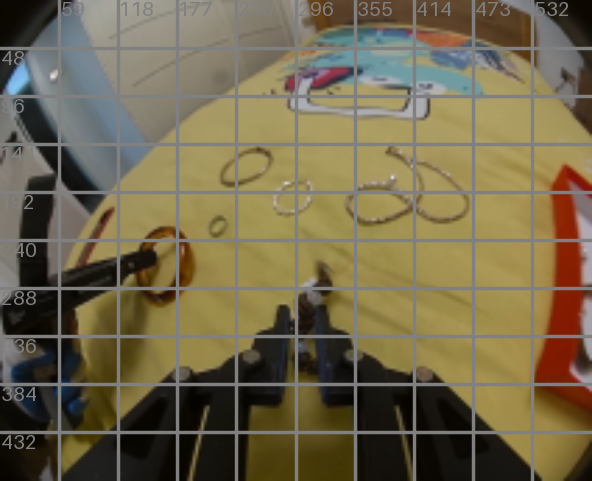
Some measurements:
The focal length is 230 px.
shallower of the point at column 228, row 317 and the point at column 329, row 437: the point at column 329, row 437
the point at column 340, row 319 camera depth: 0.14 m
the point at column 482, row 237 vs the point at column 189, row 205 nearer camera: the point at column 482, row 237
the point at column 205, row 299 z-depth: 0.17 m
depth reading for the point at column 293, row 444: 0.10 m
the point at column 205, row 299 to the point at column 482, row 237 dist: 0.23 m
